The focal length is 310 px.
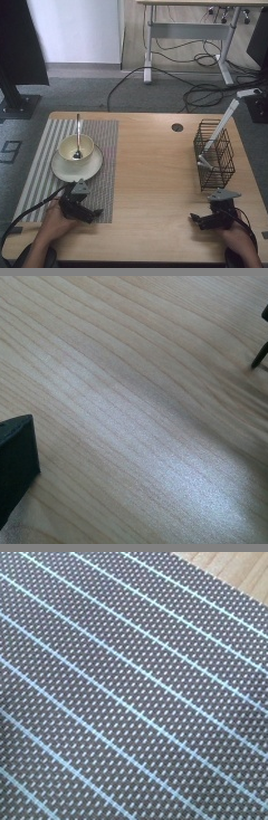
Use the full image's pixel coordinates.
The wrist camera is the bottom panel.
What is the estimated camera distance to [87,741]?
0.09m

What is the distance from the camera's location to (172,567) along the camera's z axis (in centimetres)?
12.3

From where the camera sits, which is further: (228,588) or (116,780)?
(228,588)

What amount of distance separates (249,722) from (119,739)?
42 millimetres

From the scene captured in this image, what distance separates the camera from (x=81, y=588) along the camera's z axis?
116mm

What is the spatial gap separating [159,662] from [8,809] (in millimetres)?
64

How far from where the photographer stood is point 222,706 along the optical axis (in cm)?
10.1

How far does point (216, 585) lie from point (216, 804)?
0.08 metres

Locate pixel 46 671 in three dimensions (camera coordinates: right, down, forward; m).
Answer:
(-0.029, -0.005, 0.102)

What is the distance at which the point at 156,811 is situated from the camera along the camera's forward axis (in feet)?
0.29

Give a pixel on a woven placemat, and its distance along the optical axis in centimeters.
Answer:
[130, 699], 10.0 centimeters

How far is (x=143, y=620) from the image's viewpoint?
0.11m

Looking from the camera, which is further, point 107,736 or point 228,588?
point 228,588

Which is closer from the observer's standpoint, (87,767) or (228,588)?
(87,767)

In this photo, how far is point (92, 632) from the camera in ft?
0.36

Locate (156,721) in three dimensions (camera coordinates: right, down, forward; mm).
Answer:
(7, 11, 98)

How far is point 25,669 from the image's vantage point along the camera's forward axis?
0.335 ft

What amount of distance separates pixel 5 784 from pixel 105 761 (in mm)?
30
